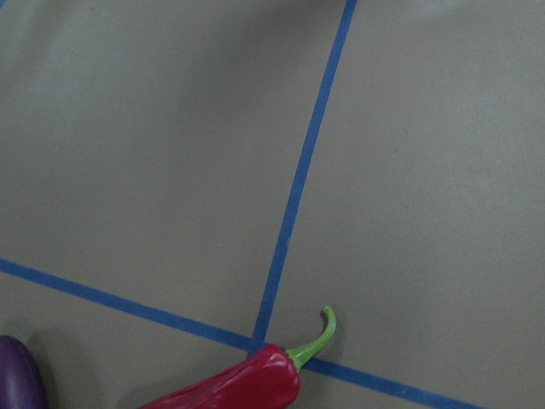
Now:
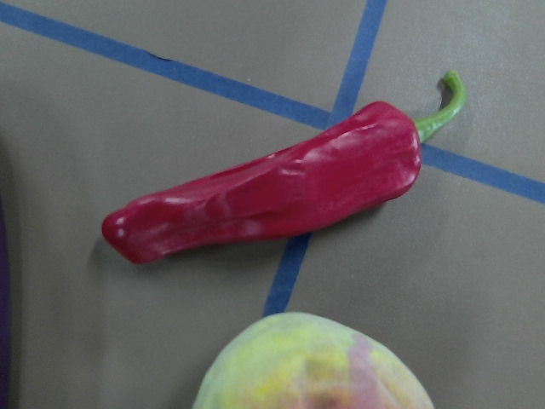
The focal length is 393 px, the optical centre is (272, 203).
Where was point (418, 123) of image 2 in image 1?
[299, 353]
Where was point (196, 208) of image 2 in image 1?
out of view
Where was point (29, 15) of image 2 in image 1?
[67, 283]
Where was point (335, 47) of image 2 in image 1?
[253, 291]
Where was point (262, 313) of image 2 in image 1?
out of view
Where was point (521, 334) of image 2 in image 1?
out of view
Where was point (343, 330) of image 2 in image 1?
out of view
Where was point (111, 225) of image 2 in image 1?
out of view
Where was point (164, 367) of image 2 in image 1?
out of view
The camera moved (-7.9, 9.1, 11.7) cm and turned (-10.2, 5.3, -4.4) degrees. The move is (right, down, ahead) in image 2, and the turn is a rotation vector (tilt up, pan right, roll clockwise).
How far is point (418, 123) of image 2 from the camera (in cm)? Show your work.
Same point in image 1: (299, 353)
Lens distortion: small
With the camera's turn undone = (299, 353) rotated by (10.2, -5.3, 4.4) degrees = (254, 277)
Shift in x = 254 - 418 = -164 px
Pixels from centre = 254 - 272 = -18 px
Depth = (focal length * move right - pixels from centre * move ahead) / shift = (393 * (-7.9) - (-18) * 11.7) / (-164) = (-3104.7 - (-210.6)) / (-164) = -2894.1 / (-164) = 17.6 cm
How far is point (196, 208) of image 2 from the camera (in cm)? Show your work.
Same point in image 1: out of view, so can't triangulate
Depth ~ 15.5 cm
